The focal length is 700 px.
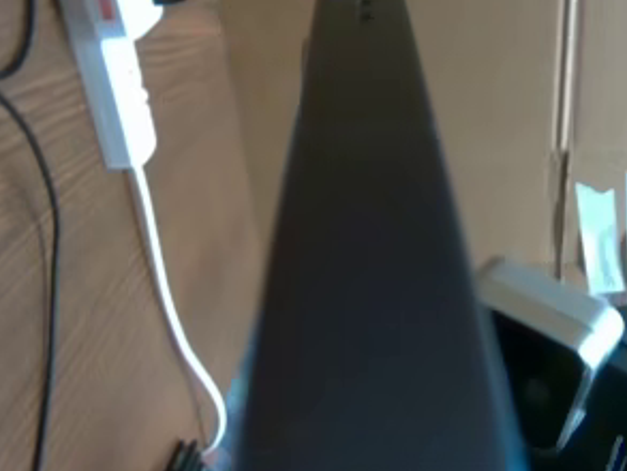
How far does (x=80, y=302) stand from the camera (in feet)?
1.73

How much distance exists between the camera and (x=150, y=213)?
2.066 ft

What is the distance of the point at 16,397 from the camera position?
1.452 feet

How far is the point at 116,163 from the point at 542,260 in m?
0.64

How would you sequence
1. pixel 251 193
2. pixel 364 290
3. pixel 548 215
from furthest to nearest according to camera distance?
1. pixel 251 193
2. pixel 548 215
3. pixel 364 290

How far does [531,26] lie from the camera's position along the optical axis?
85.2cm

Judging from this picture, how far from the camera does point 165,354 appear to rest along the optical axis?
26.77 inches

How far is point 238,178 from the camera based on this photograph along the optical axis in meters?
0.97

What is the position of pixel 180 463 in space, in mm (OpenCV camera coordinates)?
(-129, 223, 677)

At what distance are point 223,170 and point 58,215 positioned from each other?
396mm

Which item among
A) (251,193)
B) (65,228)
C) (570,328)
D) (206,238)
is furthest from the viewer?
(251,193)

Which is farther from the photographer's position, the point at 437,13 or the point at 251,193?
the point at 251,193

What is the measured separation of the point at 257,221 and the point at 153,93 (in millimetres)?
375

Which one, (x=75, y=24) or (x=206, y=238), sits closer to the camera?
(x=75, y=24)

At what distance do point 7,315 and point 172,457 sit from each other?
0.29 m

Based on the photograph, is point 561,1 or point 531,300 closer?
point 531,300

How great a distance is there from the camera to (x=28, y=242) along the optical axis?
0.47 m

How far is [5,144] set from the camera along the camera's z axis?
454mm

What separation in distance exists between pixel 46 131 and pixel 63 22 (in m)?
0.09

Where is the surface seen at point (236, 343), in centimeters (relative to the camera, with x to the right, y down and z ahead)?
(-9.8, 14.1, 90.7)

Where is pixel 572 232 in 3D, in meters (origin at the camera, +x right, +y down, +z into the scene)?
(0.366, -0.004, 0.955)

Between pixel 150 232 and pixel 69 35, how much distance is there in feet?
0.59

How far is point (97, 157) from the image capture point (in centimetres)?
57.0
